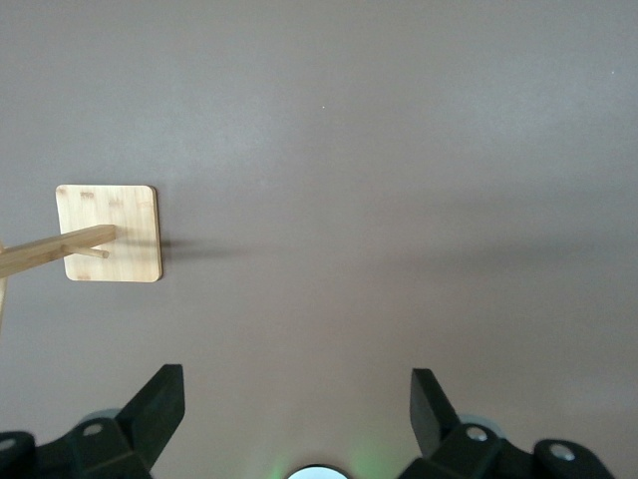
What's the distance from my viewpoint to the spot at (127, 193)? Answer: approximately 617 mm
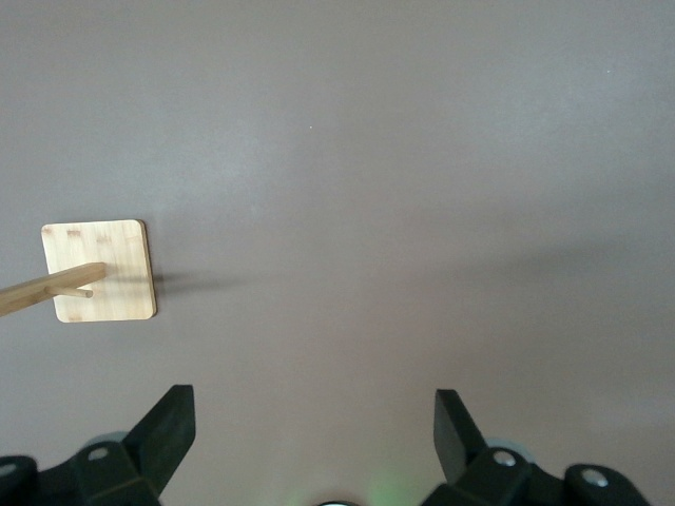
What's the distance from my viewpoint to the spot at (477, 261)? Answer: approximately 633 mm
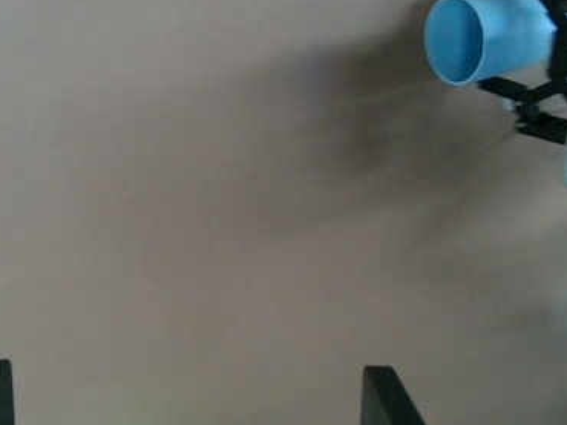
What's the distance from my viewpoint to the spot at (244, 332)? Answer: approximately 629 mm
